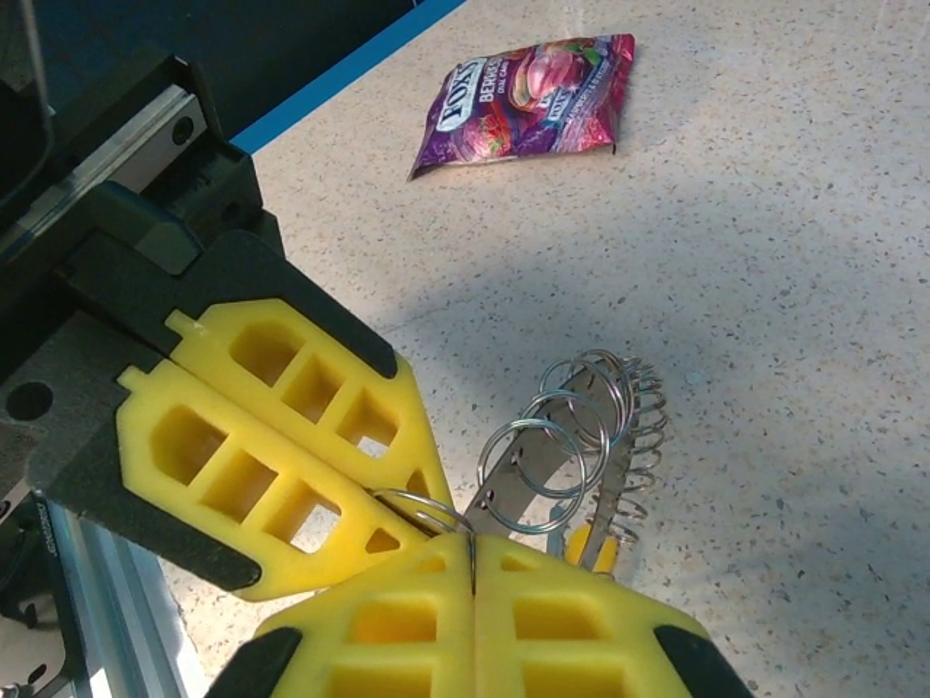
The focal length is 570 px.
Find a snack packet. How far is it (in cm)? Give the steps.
Pixel: (544, 98)
Edges: (427, 118), (624, 87)
Size in the image = sqrt((624 - 427)^2 + (118 - 87)^2) = 199 px
Physical size ≈ 15.5 cm
Distance from the camera = focal length * physical size / size in the image = 570 * 15.5 / 199 = 44.4 cm
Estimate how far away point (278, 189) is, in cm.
49.9
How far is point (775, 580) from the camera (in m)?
0.23
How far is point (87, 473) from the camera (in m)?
0.08
